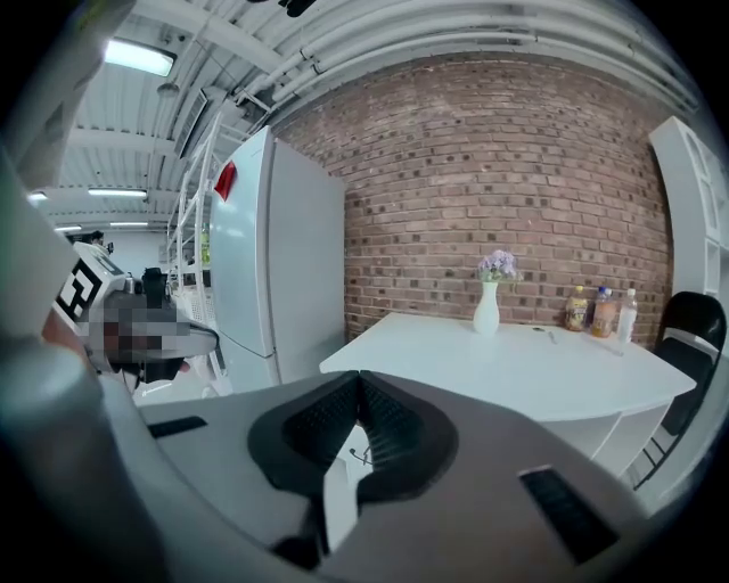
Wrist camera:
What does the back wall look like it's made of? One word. Brick
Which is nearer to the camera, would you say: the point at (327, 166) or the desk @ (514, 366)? desk @ (514, 366)
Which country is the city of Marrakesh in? Marrakesh is in Morocco.
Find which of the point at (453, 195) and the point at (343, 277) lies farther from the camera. point at (343, 277)
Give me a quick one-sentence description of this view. A closed black gripper points toward a white table with a vase of purple flowers and some bottles, with a brick wall behind and a fridge to the left.
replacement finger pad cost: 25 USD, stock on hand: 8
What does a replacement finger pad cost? A replacement finger pad costs 25 USD.
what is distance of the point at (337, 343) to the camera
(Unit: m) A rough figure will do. 0.96
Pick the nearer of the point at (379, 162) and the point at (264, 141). point at (264, 141)
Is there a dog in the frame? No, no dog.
